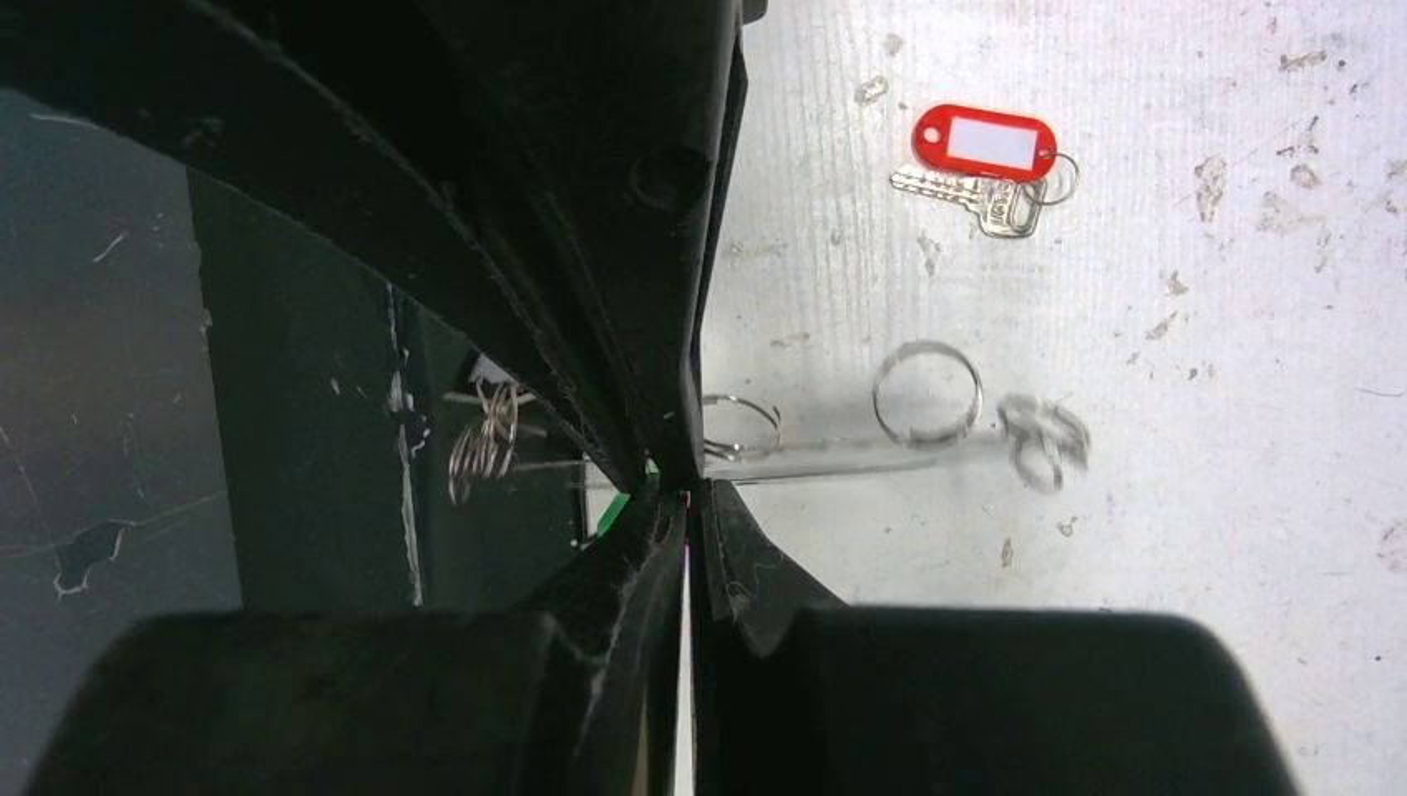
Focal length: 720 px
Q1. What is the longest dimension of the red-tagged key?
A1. 5 centimeters.

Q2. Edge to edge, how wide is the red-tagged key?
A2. 2 centimeters.

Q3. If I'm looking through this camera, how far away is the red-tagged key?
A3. 25 centimeters.

